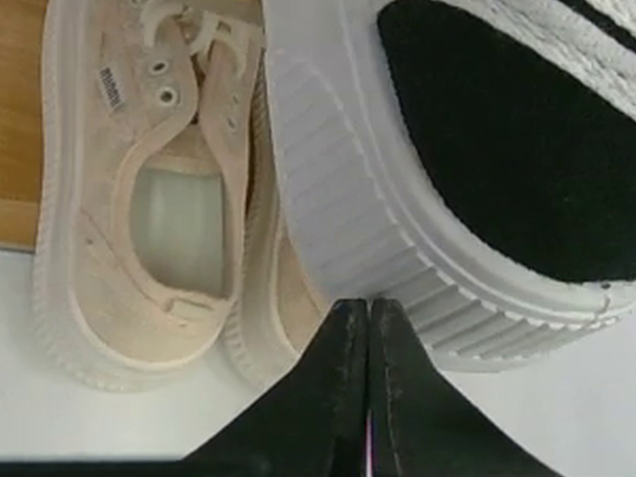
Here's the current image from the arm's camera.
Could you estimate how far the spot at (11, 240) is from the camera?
37.6 centimeters
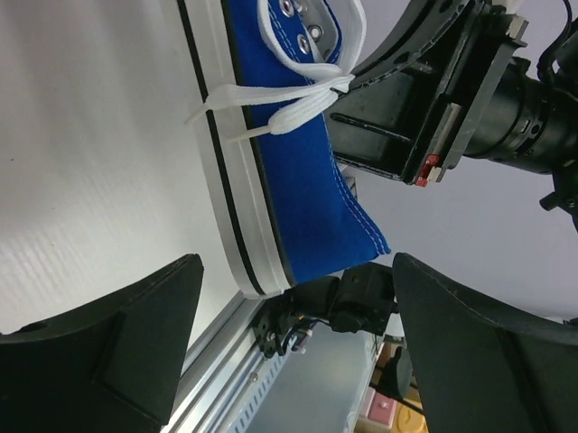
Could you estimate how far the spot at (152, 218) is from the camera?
28.9 centimeters
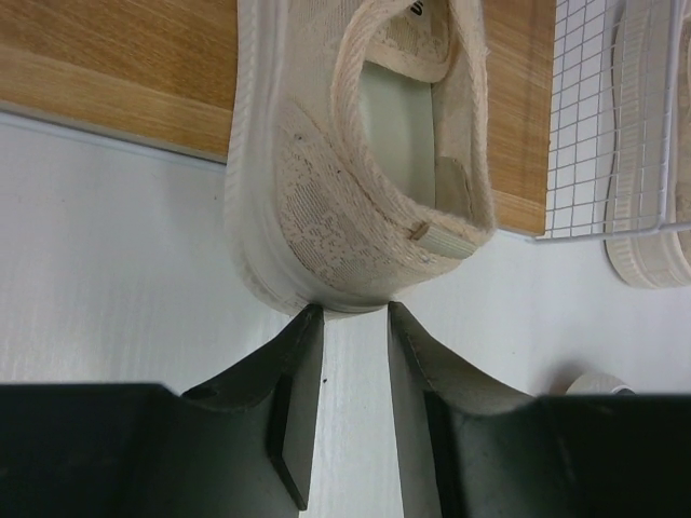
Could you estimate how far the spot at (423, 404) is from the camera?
6.4 centimeters
